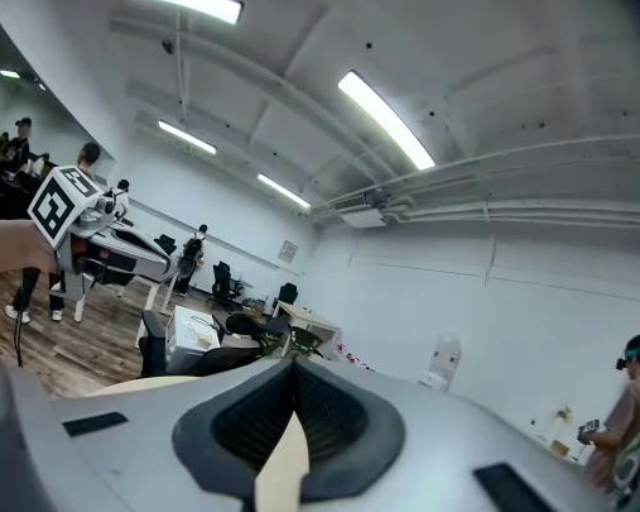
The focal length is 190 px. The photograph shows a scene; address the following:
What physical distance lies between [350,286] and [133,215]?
4912mm

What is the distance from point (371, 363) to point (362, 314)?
0.822 metres

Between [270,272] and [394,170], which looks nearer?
[394,170]

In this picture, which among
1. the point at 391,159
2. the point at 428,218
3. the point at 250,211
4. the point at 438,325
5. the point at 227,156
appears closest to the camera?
the point at 438,325

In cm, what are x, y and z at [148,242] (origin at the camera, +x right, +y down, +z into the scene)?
(-23.8, -2.1, 20.6)

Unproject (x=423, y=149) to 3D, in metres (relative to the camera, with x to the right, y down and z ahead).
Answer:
(0.989, -0.993, 1.589)

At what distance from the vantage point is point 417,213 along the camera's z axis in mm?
2489

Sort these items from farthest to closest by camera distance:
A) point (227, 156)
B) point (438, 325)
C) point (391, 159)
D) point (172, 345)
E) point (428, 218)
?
point (227, 156), point (391, 159), point (428, 218), point (438, 325), point (172, 345)

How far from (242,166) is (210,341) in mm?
3995

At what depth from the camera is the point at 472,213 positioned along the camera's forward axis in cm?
193.3

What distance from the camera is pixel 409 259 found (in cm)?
290.1

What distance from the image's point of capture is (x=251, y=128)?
2.886 m

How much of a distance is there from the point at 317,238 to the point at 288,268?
1190 mm

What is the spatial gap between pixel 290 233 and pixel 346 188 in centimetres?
193.2

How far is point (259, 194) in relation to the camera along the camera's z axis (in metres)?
4.432

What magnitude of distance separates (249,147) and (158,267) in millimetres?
3770

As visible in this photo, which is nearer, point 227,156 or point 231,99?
point 231,99

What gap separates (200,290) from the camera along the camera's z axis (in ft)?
13.051

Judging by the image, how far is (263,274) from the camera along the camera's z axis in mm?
4749

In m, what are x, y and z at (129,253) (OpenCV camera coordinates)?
(-0.226, -0.005, 0.164)

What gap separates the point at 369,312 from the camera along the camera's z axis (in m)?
3.045

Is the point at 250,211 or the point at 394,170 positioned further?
the point at 250,211

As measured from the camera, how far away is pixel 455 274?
2.247m
